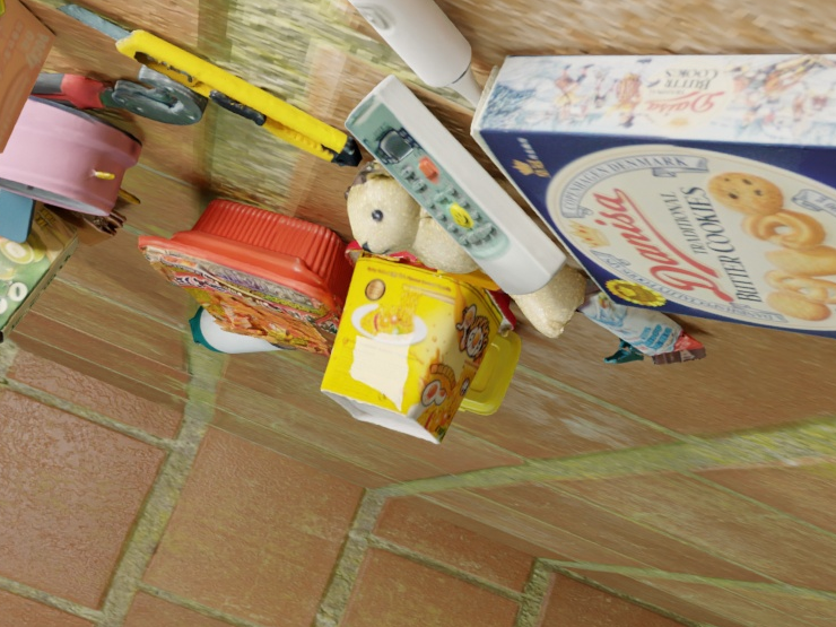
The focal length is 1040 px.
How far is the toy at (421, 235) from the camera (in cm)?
61.5
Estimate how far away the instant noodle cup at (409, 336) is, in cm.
74.9
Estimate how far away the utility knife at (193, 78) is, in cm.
59.1
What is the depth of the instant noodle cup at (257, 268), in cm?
83.0
